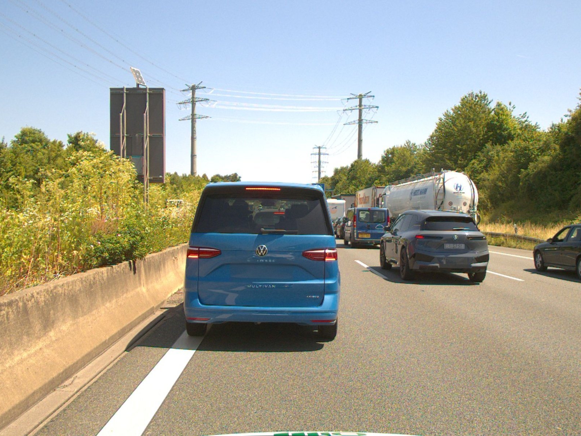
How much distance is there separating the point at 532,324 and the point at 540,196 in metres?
38.2

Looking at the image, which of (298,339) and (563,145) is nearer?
(298,339)

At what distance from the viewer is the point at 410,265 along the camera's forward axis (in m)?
13.7

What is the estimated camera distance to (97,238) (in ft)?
25.5

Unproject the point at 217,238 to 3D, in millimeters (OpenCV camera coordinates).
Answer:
(-826, 225, 6637)

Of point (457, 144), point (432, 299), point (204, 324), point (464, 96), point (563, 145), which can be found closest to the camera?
point (204, 324)

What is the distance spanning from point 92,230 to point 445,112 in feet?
246

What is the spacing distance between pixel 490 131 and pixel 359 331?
211ft

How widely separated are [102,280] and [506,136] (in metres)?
65.1

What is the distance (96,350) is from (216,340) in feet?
4.31

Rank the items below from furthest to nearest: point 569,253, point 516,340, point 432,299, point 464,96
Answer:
1. point 464,96
2. point 569,253
3. point 432,299
4. point 516,340

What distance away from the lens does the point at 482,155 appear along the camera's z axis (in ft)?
208

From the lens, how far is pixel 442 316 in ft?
29.9

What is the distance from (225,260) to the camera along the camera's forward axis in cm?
660

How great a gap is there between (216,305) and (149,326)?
1.99 metres

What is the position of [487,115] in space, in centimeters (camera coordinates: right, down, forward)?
(2288, -1133, 6819)

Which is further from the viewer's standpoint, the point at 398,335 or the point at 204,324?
the point at 398,335

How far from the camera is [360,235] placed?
92.9 ft

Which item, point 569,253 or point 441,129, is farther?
point 441,129

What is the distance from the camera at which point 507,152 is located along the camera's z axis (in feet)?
186

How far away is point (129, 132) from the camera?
13499 mm

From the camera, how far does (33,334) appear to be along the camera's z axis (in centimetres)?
518

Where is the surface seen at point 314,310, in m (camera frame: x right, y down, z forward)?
(0.27, 0.99, 6.58)
